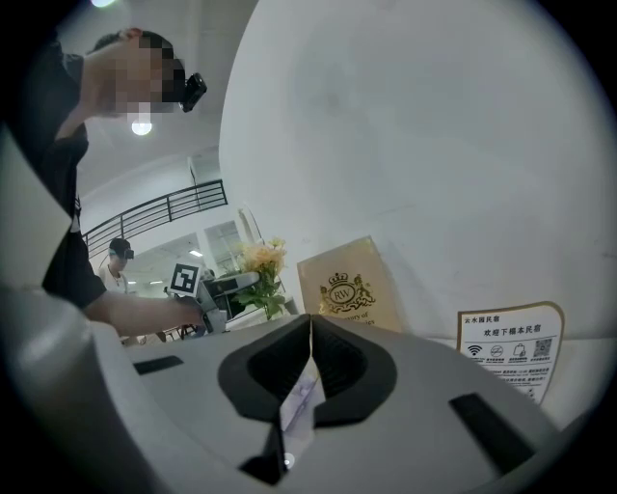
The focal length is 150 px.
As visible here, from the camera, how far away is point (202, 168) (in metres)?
4.208

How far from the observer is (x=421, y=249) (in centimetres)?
19.3

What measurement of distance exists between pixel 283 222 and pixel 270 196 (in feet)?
0.537

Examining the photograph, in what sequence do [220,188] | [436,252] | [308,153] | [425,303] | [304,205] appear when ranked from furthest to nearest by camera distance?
[220,188] → [304,205] → [308,153] → [425,303] → [436,252]

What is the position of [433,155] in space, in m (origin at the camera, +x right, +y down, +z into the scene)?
(0.163, -0.113, 0.139)

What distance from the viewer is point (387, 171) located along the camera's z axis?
204mm

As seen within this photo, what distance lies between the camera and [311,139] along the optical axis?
12.56 inches

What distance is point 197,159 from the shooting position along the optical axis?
387.4cm

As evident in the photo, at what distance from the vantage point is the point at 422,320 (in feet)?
0.690

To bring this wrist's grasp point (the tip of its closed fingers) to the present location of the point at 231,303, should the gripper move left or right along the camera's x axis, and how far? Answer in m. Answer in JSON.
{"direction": "left", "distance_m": 0.178}

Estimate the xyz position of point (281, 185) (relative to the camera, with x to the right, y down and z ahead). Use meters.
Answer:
(-0.105, -0.220, 0.541)

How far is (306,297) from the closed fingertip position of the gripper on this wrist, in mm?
170

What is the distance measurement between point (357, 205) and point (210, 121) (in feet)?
20.393

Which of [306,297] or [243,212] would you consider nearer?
[306,297]

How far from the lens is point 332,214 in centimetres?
35.2

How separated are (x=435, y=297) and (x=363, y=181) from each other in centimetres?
23.7

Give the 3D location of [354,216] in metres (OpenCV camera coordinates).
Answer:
(0.095, -0.054, 0.296)

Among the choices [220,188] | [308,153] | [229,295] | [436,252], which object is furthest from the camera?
[220,188]

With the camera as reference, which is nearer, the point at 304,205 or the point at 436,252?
the point at 436,252

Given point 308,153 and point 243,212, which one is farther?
point 243,212

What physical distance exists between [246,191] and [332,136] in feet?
3.462

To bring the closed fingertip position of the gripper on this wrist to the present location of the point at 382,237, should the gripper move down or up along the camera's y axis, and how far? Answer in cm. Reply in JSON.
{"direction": "up", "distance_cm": 6.1}

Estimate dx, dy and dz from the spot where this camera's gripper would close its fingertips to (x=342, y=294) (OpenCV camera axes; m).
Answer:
(0.063, 0.035, 0.125)

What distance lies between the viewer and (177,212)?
124.38 inches

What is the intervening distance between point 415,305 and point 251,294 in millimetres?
355

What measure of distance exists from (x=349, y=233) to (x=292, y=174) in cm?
28.0

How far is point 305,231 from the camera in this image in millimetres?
496
